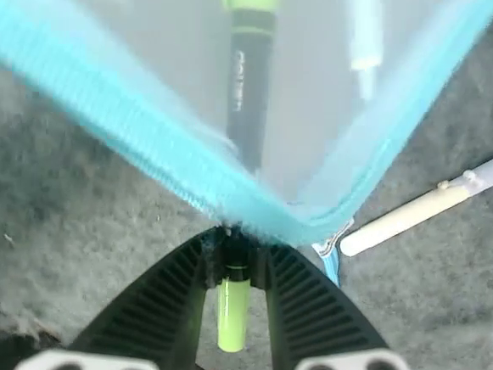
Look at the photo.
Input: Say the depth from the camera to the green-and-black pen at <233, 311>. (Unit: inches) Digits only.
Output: 5.3
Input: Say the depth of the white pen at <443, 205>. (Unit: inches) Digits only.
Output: 7.9
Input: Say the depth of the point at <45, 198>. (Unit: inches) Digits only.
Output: 8.6
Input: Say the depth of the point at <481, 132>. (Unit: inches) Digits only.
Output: 7.5
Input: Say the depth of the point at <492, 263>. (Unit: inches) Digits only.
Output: 8.8
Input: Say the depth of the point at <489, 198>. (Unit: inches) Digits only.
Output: 8.1
